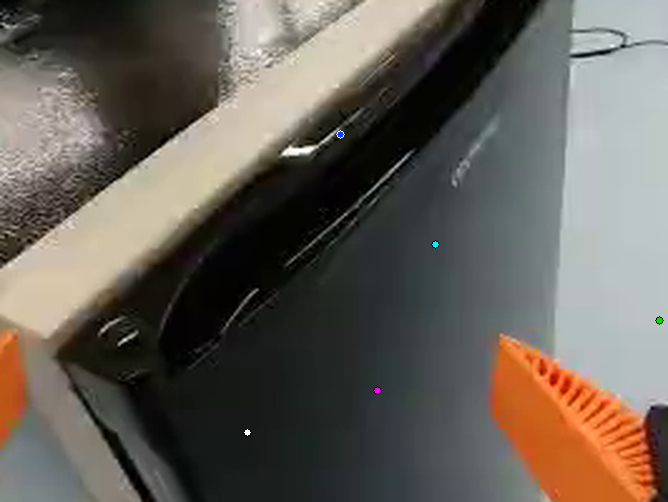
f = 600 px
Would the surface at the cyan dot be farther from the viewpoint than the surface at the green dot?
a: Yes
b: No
b: No

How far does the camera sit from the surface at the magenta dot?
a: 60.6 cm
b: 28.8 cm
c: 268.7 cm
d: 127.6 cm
b: 28.8 cm

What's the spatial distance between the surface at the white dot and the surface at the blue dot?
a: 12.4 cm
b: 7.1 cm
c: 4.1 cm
a: 12.4 cm

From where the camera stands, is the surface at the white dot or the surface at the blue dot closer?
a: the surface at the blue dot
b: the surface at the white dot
b: the surface at the white dot

